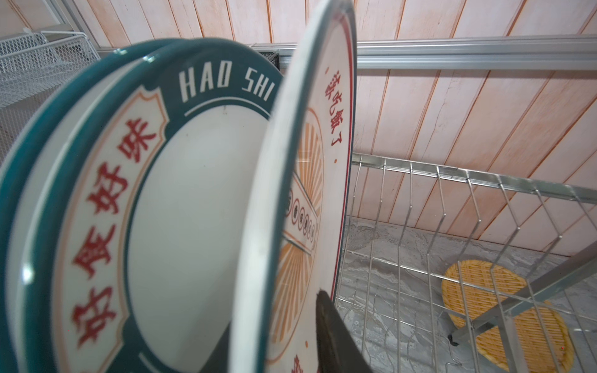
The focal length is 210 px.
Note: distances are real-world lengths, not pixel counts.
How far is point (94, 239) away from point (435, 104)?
471 mm

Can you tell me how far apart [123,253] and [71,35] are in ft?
1.787

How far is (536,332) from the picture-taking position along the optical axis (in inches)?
15.58

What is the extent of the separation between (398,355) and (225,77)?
1.552 ft

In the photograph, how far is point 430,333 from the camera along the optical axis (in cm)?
40.7

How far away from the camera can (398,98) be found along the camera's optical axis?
15.57 inches

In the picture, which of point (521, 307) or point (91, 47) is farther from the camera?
point (91, 47)

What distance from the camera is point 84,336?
0.187ft

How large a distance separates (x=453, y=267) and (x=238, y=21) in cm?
61.7

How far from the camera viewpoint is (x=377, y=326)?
16.30 inches

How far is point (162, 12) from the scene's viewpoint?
15.13 inches

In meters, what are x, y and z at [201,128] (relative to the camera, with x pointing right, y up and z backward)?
(-0.046, 0.026, -0.097)

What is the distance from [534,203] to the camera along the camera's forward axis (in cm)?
46.1

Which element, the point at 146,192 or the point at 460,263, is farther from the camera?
the point at 460,263

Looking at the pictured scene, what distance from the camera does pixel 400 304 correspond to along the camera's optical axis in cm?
43.9

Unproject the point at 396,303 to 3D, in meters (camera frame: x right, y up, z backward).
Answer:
(0.194, -0.219, -0.440)

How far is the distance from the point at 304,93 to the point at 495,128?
0.479 metres

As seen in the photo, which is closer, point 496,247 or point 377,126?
point 377,126

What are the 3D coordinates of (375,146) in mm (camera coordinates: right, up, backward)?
(163, 81, -467)

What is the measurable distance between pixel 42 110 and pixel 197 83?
0.162ft

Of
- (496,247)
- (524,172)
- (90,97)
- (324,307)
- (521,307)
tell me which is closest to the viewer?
(90,97)

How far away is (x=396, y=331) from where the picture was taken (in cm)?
41.0

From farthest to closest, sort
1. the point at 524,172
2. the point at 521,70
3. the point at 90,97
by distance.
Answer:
the point at 524,172 → the point at 521,70 → the point at 90,97
